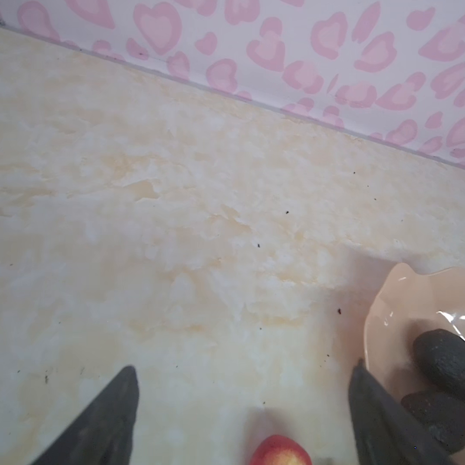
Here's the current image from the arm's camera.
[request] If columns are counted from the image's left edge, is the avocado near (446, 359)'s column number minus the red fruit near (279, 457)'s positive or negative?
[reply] Positive.
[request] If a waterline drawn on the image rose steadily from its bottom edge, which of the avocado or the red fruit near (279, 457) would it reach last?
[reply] The avocado.
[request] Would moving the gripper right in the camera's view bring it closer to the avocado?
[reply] Yes.
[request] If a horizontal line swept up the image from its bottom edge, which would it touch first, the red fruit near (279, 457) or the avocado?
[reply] The red fruit.
